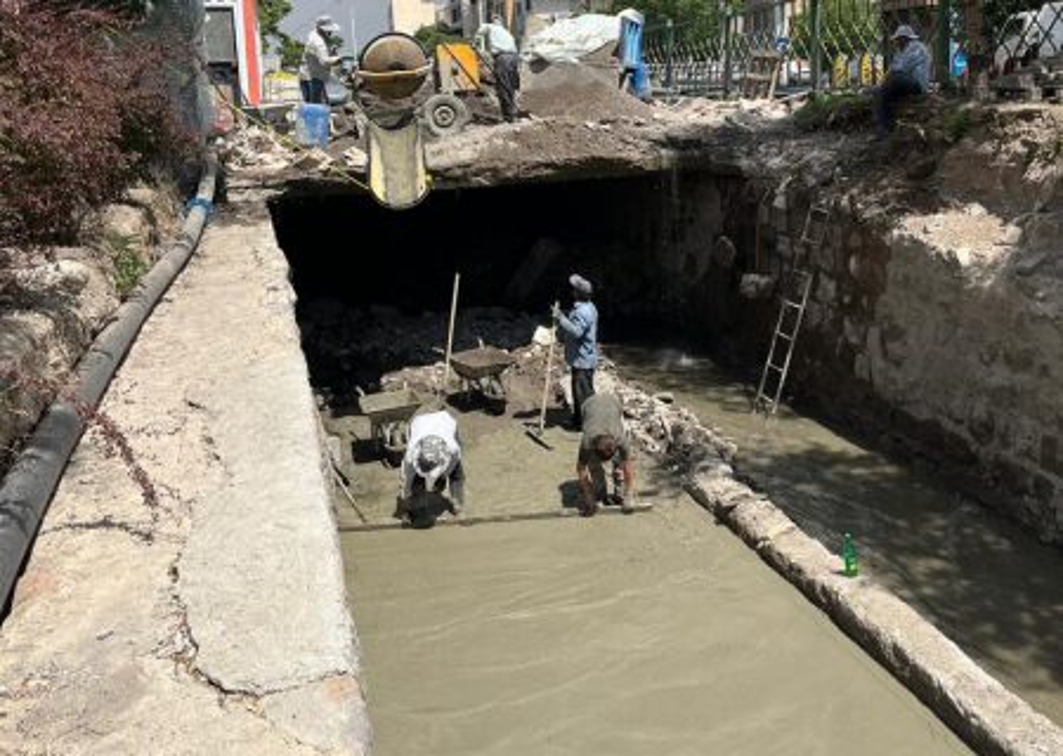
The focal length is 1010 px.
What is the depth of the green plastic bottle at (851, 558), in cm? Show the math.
Endpoints: (848, 532), (851, 577)
Real size ≈ 31.0 cm
Size in pixels = √((851 - 848)² + (577 - 532)²) = 45 px
Distance = focal length · real size / size in pixels = 1010 · 31.0 / 45 = 695.8 cm
